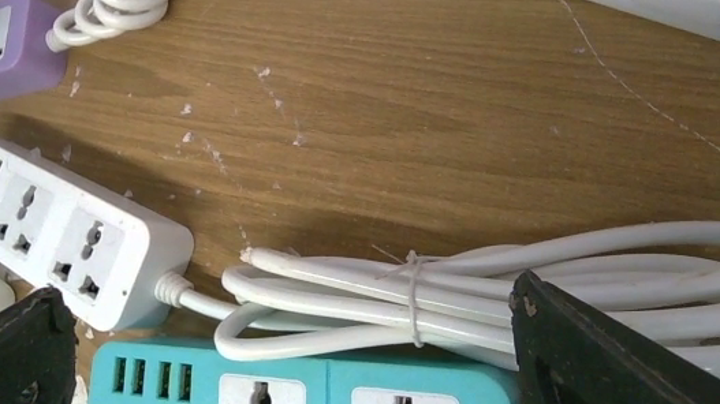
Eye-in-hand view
**Question:** Is the gripper's fingertip position past the white power strip near (x=63, y=232) after moving 60 millimeters forward?
Options: No | Yes
**Answer:** No

**Question:** Which way should someone move the white power strip near (x=63, y=232) so it appears centred left-to-right in the photo, with the camera unchanged?
Options: left | right
**Answer:** right

